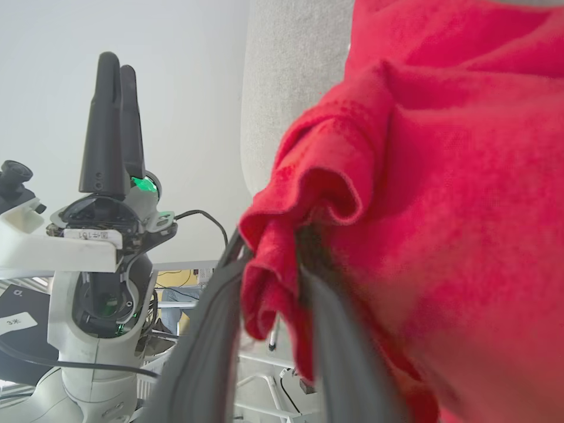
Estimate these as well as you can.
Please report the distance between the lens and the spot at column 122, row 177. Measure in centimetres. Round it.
17 cm
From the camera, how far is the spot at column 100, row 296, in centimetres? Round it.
19 cm
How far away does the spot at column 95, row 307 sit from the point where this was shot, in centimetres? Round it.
19 cm
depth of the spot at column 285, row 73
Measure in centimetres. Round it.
27 cm
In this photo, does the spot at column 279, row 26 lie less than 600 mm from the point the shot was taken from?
yes
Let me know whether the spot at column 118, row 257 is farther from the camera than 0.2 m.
no
